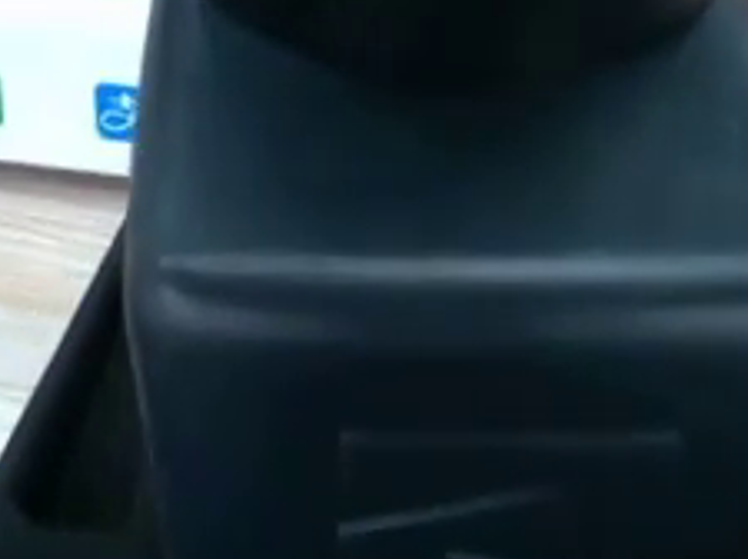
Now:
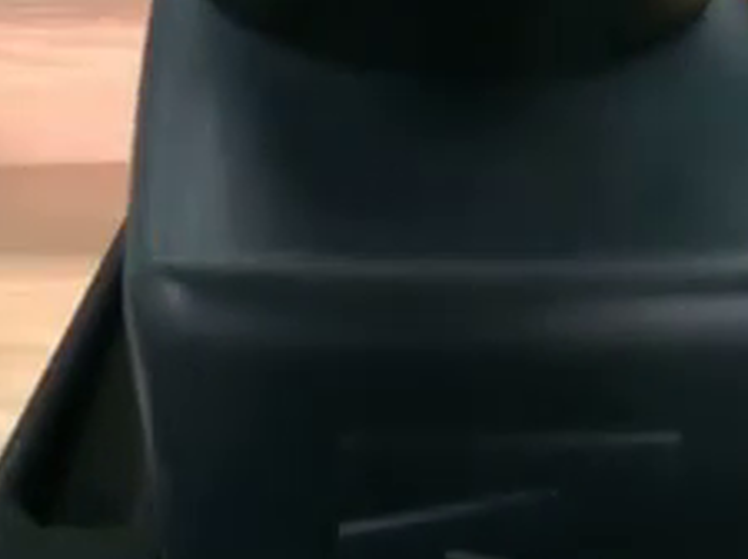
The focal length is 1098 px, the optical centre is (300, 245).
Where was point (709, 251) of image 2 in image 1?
on the gripper
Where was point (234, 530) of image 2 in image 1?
on the gripper
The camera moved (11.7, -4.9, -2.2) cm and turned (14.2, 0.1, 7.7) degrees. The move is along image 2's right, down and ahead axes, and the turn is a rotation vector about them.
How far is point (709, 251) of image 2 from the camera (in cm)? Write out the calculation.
Same point in image 1: it moves with the camera, so can't triangulate
Depth ≈ 5.3 cm
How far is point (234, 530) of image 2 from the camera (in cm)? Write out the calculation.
Same point in image 1: it moves with the camera, so can't triangulate
Depth ≈ 6.0 cm
